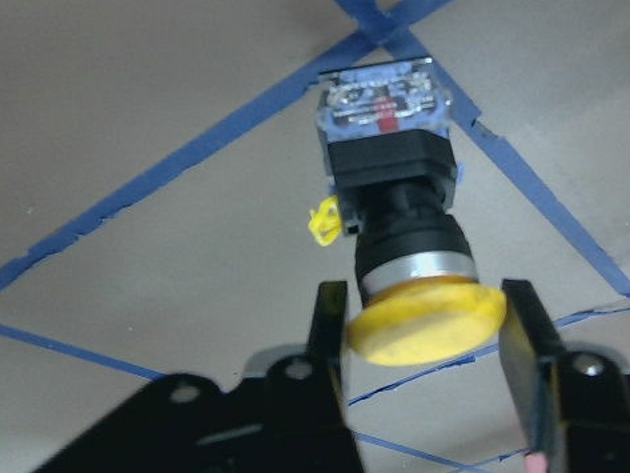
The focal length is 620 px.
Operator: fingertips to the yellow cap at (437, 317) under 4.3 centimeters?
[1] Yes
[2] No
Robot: 1
